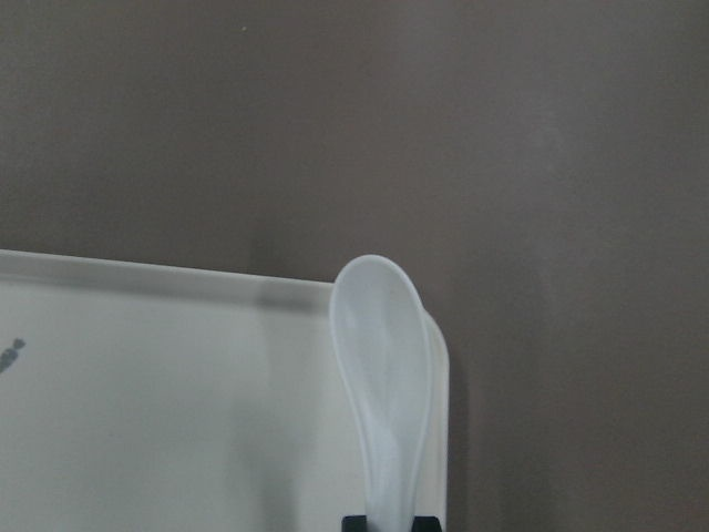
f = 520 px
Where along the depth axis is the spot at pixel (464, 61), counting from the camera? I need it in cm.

32.6cm

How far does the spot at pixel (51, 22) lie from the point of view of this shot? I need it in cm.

30.9cm

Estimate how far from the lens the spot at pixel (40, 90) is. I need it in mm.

290mm

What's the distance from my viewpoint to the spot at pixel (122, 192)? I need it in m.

0.270m

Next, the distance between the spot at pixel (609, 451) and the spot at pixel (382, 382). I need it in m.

0.119m

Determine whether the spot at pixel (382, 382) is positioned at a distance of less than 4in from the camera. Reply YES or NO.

NO

